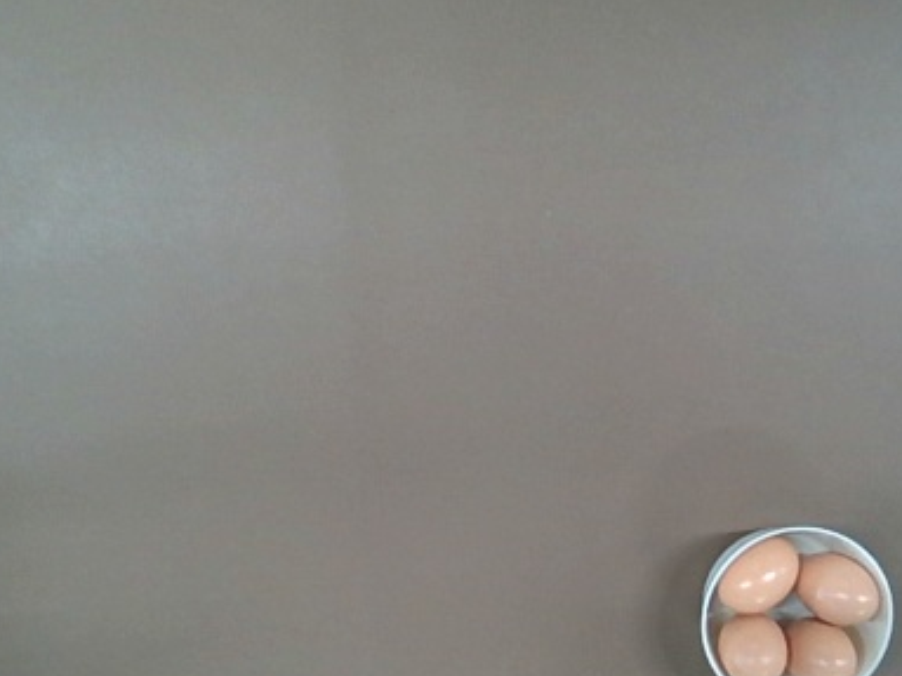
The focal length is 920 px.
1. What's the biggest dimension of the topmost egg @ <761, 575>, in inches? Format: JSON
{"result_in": 2.1}
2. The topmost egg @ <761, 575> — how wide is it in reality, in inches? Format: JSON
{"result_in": 1.4}
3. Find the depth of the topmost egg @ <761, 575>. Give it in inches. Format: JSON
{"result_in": 22.1}
